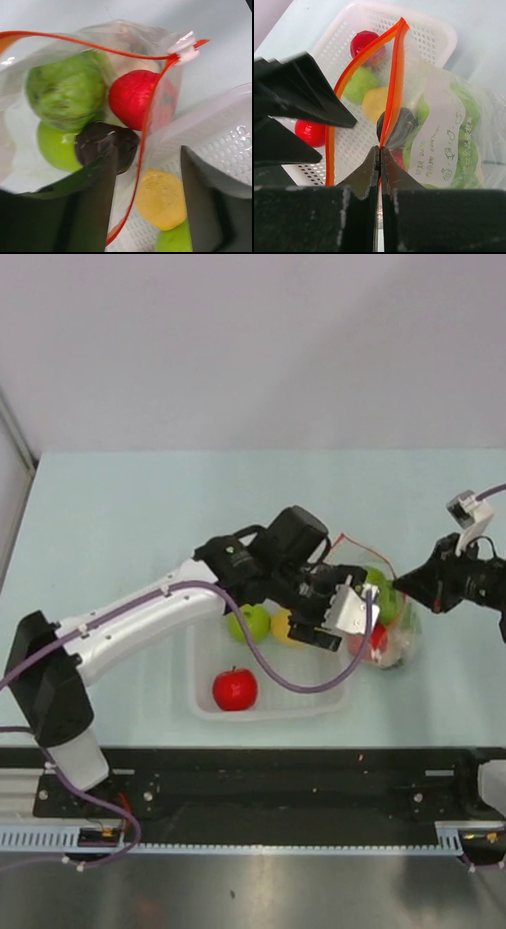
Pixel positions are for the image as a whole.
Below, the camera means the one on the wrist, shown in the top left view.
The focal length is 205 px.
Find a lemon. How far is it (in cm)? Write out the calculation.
Pixel: (160, 199)
Endpoints: (155, 226), (171, 173)
Span in the image = √((171 − 155)² + (226 − 173)²) = 55 px
Physical span ≈ 7.0 cm
Distance = focal length × physical span ÷ span in the image = 205 × 7.0 ÷ 55 = 26.1 cm
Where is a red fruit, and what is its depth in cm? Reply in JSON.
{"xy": [134, 96], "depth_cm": 18.3}
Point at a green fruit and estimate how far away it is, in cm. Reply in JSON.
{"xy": [173, 239], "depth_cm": 26.1}
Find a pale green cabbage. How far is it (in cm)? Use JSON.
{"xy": [66, 92], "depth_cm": 16.9}
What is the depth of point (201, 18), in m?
0.284
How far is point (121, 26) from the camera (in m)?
0.325
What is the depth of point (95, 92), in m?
0.183
